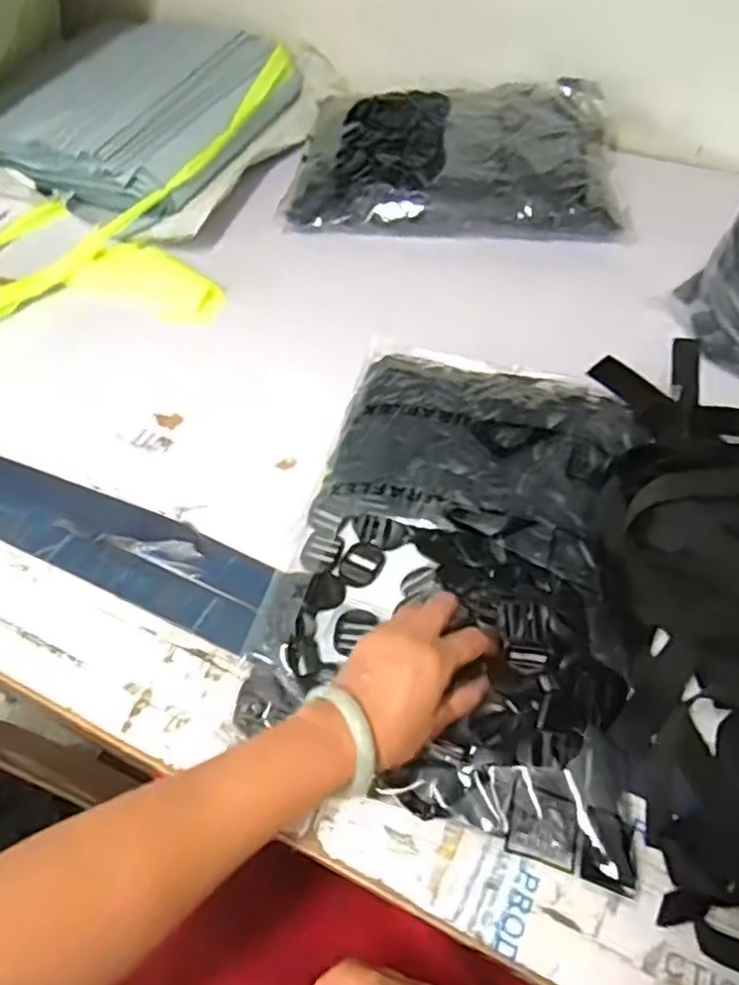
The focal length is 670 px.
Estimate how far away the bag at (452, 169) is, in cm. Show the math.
Opposite edges: (281, 202), (620, 209)
Physical span ≈ 40.5 cm
Span in the image = √((620 - 281)² + (209 - 202)²) = 339 px
Distance = focal length × physical span / span in the image = 670 × 40.5 / 339 = 80.0 cm
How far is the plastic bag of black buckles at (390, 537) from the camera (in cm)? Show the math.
Opposite edges: (439, 357), (439, 819)
Physical span ≈ 35.7 cm
Span in the image = 819 - 357 = 462 px
Distance = focal length × physical span / span in the image = 670 × 35.7 / 462 = 51.8 cm
